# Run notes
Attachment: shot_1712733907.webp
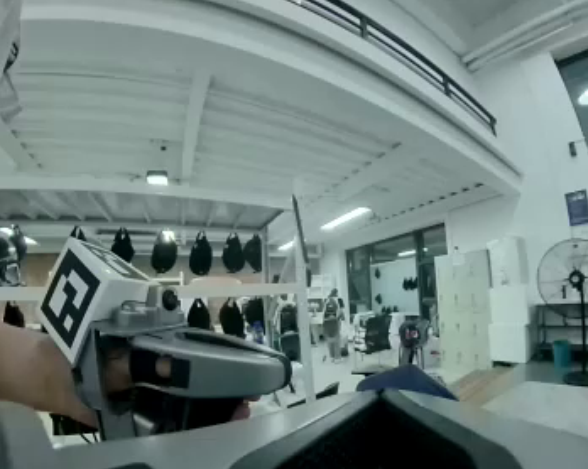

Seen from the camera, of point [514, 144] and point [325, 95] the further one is point [514, 144].
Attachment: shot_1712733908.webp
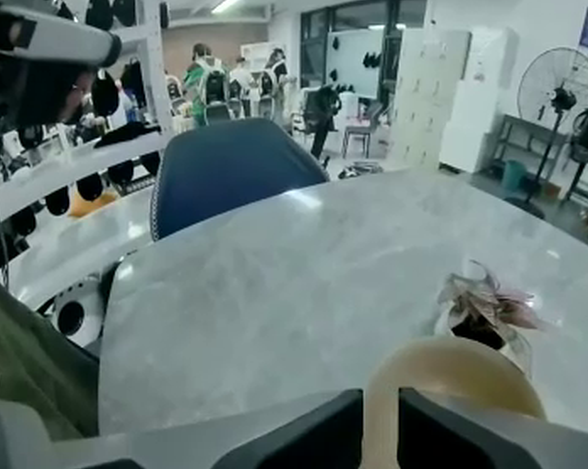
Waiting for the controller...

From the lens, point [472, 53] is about 2.02 m away.
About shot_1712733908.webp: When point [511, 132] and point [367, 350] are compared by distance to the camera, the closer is point [367, 350].
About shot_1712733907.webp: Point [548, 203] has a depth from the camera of 2.23 m.
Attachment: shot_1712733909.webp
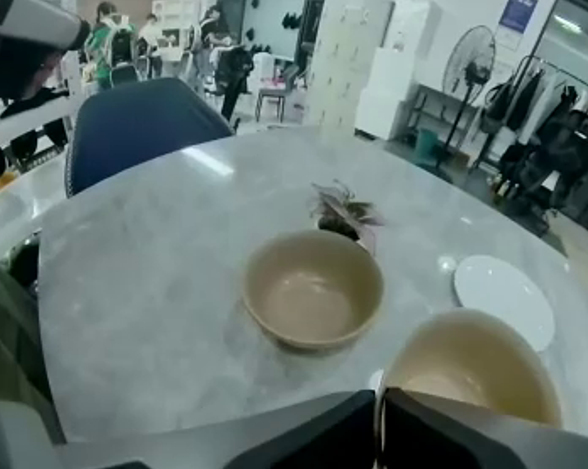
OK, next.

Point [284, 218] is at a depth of 0.35 m.
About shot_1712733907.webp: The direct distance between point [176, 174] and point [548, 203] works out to 4.66 m.
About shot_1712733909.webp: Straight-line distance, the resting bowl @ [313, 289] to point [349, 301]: 0.04 m.
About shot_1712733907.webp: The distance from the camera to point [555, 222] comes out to 2.12 m.
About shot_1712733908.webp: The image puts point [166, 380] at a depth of 0.21 m.
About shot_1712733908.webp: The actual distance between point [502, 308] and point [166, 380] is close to 0.28 m.
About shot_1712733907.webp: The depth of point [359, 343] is 3.89 m.
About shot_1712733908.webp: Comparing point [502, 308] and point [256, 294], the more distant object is point [256, 294].
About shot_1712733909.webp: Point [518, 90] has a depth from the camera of 1.94 m.
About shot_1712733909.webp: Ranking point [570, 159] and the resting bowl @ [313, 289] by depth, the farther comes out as point [570, 159].
